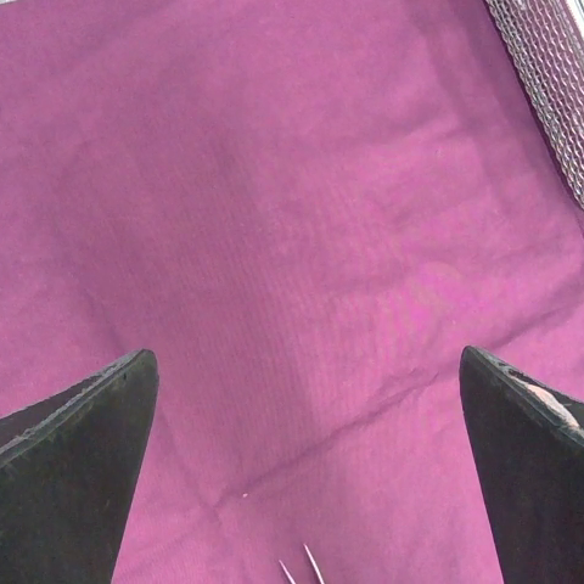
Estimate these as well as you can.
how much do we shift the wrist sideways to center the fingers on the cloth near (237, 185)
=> Left by 4.1 centimetres.
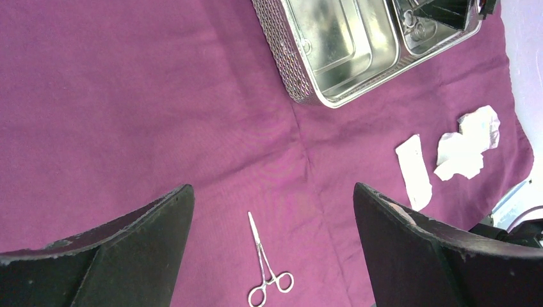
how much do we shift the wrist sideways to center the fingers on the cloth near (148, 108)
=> Left by 12.6 centimetres.
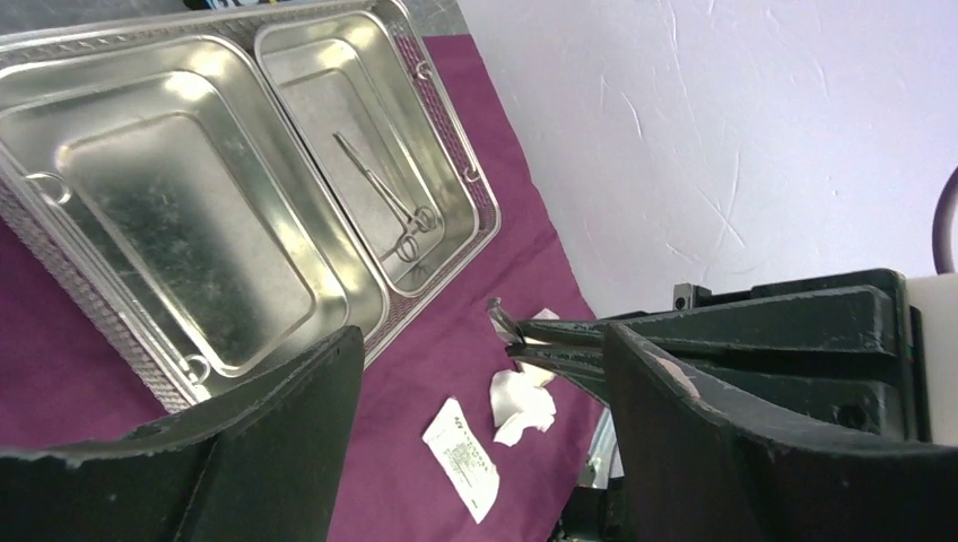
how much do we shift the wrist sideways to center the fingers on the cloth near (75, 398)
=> Left by 22.8 centimetres.
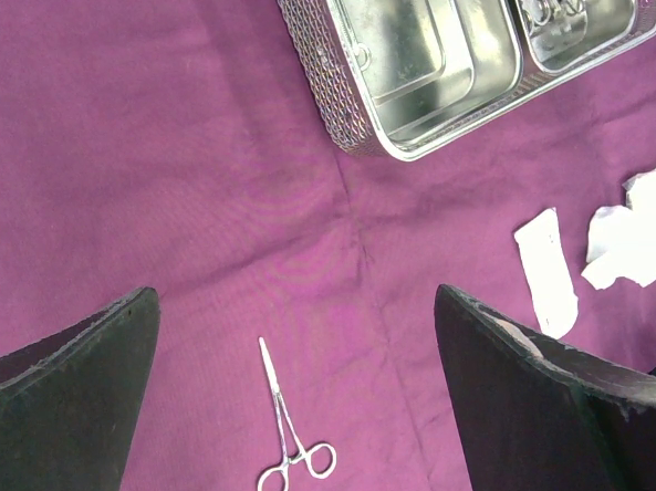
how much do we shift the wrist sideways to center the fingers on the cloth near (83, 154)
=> Left by 12.6 centimetres.
